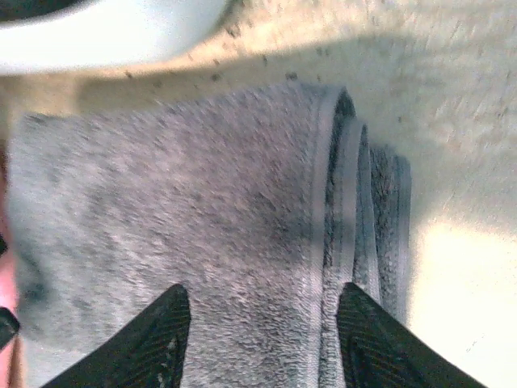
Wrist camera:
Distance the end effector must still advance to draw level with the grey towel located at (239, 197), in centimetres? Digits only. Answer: 3.9
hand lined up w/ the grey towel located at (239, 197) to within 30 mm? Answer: Yes.
